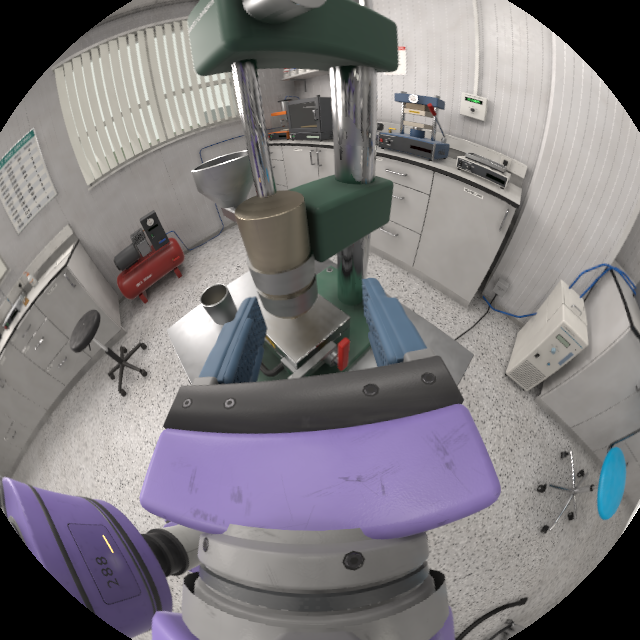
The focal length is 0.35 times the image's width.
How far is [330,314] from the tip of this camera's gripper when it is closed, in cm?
21.5

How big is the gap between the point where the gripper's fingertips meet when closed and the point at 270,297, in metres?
0.149

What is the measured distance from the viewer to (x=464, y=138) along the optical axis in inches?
41.57

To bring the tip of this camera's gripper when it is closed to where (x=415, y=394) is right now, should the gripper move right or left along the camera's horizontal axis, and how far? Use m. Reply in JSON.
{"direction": "right", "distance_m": 0.032}

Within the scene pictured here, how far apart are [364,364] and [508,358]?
1.457 m

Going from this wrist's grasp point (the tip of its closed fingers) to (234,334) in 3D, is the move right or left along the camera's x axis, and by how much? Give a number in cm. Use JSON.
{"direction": "left", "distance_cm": 4.0}

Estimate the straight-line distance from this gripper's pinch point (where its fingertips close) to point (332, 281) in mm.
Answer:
379

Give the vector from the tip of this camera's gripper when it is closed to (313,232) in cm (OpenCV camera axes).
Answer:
(-0.2, -9.1, 9.4)

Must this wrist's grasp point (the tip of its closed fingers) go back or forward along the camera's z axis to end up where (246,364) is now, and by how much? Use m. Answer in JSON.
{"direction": "back", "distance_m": 0.041}

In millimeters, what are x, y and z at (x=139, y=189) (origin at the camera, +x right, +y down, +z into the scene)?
(-1705, -1233, 1360)

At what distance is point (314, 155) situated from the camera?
153.0 centimetres

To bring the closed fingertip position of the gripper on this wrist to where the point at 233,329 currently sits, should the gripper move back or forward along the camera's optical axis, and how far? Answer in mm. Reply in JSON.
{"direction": "back", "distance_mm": 38}

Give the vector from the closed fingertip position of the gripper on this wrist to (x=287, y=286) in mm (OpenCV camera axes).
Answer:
(-33, -30, 113)

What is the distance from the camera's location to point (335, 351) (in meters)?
0.347

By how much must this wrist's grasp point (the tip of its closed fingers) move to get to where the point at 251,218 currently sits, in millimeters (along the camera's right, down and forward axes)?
(-61, -89, 44)

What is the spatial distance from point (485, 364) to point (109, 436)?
269.6cm

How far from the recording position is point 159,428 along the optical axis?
1.036 metres

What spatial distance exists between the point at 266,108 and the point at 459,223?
93.43 inches

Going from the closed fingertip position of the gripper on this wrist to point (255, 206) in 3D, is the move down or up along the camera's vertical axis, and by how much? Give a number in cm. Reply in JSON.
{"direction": "up", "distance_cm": 11.3}

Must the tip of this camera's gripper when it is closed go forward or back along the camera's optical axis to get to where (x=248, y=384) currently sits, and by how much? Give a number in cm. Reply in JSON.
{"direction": "back", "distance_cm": 8.4}
